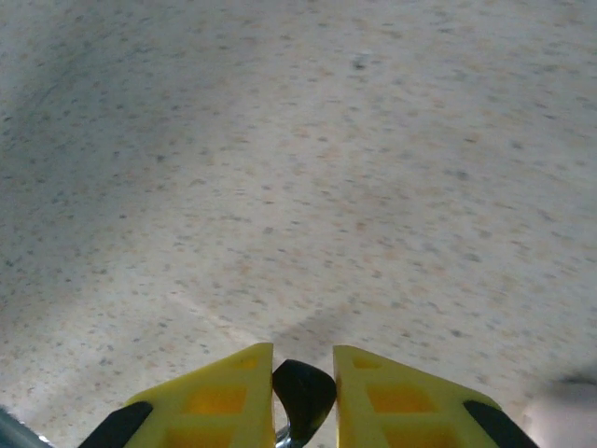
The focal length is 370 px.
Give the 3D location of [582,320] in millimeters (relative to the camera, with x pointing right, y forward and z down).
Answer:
(126, 161, 41)

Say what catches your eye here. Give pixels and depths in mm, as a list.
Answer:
- small black earbud [303,393]: 84 mm

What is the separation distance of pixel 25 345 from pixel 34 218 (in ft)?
0.264

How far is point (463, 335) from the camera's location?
0.172 metres

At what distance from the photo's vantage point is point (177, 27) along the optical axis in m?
0.195

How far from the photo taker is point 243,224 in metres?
0.192

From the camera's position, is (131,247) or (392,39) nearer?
(392,39)

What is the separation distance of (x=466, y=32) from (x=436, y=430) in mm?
171

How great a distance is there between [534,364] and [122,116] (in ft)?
0.806

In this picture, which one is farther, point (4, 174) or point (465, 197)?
point (4, 174)

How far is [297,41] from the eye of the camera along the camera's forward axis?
0.595ft

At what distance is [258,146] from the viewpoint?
0.188 m

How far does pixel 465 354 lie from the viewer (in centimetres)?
17.2

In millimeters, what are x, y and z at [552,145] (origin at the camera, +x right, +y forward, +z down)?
(112, 160, -37)

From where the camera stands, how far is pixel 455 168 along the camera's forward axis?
0.169 m

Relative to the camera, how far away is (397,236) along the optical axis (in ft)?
0.577

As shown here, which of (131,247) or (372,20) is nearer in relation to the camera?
(372,20)

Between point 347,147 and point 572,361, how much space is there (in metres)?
0.141
